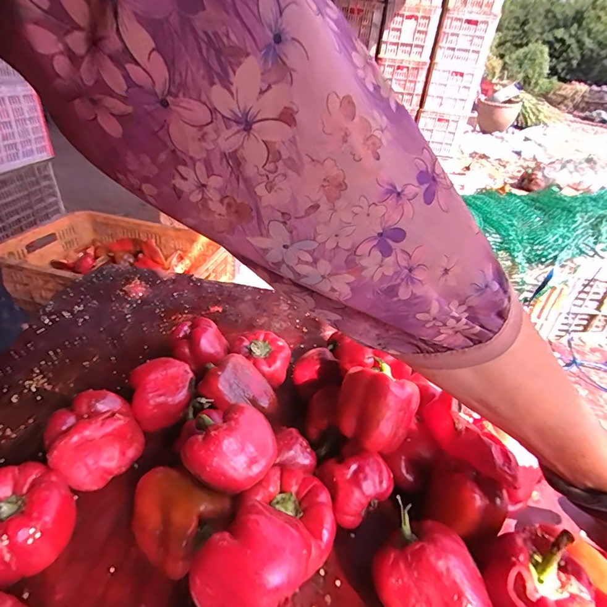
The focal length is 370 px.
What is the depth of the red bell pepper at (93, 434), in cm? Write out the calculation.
Edges: (50, 468), (130, 406)
Physical span ≈ 10.8 cm
Span in pixels = √((130 - 50)² + (468 - 406)²) = 101 px
Depth = focal length · physical span / span in pixels = 370 · 10.8 / 101 = 39.6 cm
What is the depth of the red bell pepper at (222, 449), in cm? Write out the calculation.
Edges: (179, 449), (277, 449)
Physical span ≈ 9.0 cm
Span in pixels = 277 - 179 = 98 px
Depth = focal length · physical span / span in pixels = 370 · 9.0 / 98 = 34.0 cm
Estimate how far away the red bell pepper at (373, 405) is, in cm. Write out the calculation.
Edges: (341, 383), (410, 428)
Physical span ≈ 8.7 cm
Span in pixels = √((410 - 341)² + (428 - 383)²) = 82 px
Depth = focal length · physical span / span in pixels = 370 · 8.7 / 82 = 39.3 cm
